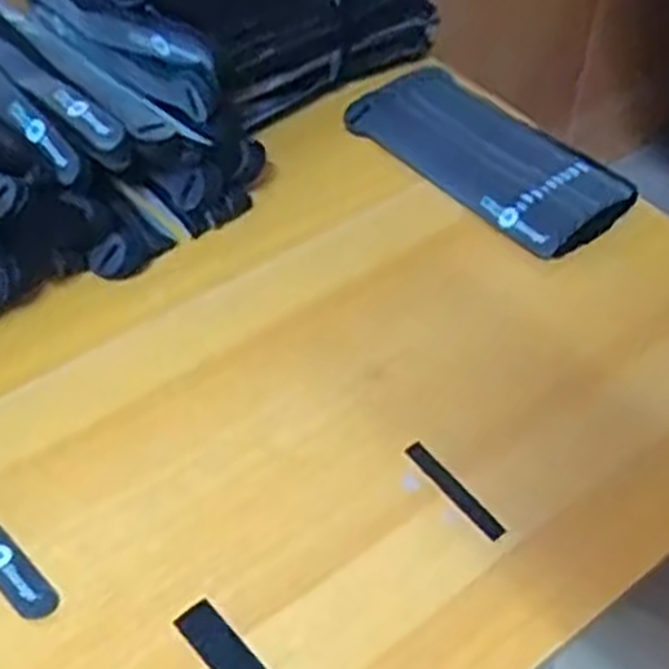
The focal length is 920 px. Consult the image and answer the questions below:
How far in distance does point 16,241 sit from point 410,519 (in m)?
0.28

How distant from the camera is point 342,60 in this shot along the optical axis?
678 mm

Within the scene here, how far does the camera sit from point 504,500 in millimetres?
472

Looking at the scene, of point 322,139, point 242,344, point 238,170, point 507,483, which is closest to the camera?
point 507,483

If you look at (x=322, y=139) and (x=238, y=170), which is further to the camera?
(x=322, y=139)

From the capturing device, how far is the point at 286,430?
498mm

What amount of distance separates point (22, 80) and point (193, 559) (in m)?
0.32

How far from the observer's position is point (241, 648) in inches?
16.56

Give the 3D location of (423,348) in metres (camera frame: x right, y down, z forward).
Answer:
(0.052, 0.009, 0.541)

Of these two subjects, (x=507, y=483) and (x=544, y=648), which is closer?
(x=544, y=648)

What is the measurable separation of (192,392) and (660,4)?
900mm

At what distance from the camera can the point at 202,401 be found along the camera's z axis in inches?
20.12

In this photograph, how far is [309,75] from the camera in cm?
67.6

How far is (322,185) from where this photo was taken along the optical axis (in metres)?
0.65

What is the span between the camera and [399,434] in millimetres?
501

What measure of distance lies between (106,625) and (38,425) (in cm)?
12.9

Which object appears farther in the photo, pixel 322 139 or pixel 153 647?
pixel 322 139

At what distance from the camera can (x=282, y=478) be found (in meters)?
0.48

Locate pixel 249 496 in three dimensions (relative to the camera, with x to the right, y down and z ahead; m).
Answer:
(-0.044, 0.084, 0.473)

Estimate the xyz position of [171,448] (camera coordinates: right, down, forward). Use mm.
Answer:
(-86, 61, 492)

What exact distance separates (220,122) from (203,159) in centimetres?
2.5

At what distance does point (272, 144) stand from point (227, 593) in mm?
340

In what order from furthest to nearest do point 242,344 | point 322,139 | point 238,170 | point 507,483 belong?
point 322,139 → point 238,170 → point 242,344 → point 507,483
